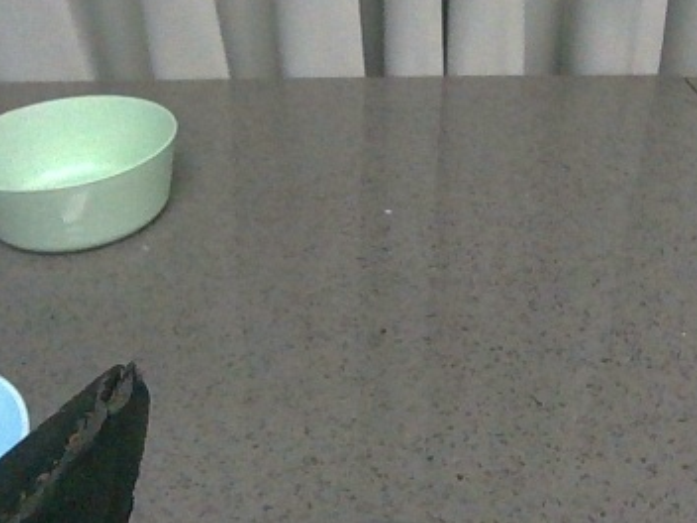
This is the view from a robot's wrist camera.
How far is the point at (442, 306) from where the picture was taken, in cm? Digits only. 37.1
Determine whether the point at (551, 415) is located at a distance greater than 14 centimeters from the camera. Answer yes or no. Yes.
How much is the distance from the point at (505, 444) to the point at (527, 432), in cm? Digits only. 1.1
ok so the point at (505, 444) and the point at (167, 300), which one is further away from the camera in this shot point at (167, 300)
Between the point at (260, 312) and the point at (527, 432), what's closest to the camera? point at (527, 432)
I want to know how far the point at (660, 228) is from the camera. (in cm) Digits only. 42.0
